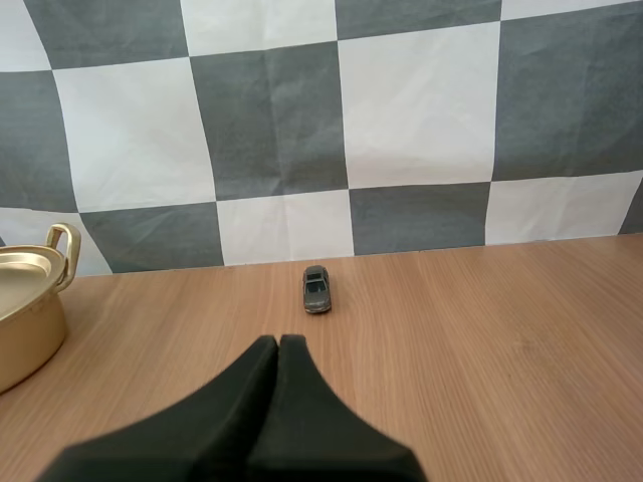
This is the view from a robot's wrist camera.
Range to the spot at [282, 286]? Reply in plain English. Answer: As far as I can tell, the spot at [282, 286] is 41.9 centimeters from the camera.
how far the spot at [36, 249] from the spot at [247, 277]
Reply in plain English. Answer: The vector from the spot at [36, 249] to the spot at [247, 277] has a length of 21.1 centimeters.
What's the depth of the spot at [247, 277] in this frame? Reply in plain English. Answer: From the viewpoint of this photo, the spot at [247, 277] is 44.1 centimeters away.
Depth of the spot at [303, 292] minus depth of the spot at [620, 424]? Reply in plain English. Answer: The spot at [303, 292] sits deeper in the scene than the spot at [620, 424], by 13.0 centimeters.
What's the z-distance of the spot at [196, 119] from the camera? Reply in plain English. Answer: Seen from the camera, the spot at [196, 119] lies at a depth of 42.7 centimeters.
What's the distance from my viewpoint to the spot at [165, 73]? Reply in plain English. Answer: From the viewpoint of this photo, the spot at [165, 73] is 41.0 centimeters away.
